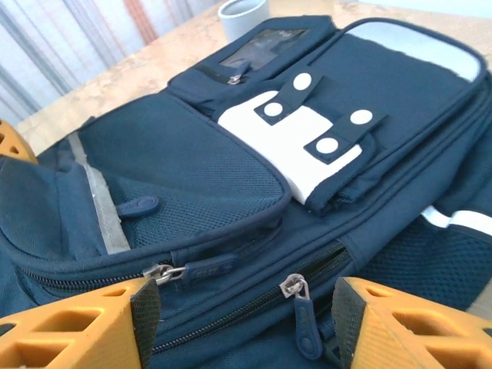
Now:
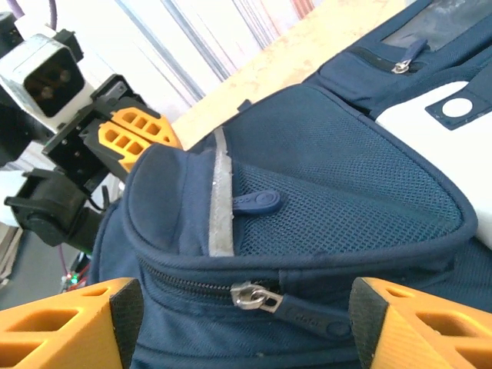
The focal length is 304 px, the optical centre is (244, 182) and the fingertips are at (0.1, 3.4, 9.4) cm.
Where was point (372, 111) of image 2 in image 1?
[215, 111]
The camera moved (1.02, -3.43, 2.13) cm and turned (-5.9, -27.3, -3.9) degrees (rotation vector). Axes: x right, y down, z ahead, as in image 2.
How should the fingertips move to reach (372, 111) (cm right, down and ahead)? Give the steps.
Match in image 1: (215, 111)
Lens distortion: small
With the camera's turn undone = (215, 111) rotated by (5.9, 27.3, 3.9) degrees = (374, 73)
Shift in y = 73 - 111 = -38 px
Pixels from centre = 73 - 182 = -109 px
Depth = (focal length × move down - pixels from centre × move ahead) / shift = (304 × (-3.43) - (-109) × 2.13) / (-38) = (-1042.72 - (-232.17)) / (-38) = -810.55 / (-38) = 21.3 cm
Right of the camera ≈ 9.1 cm
Down from the camera ≈ -5.1 cm
Offset = (right, down, depth) - fingertips = (9.1, -5.1, 21.3) - (0.1, 3.4, 9.4) = (9.0, -8.5, 11.9) cm
Between the fingers? no
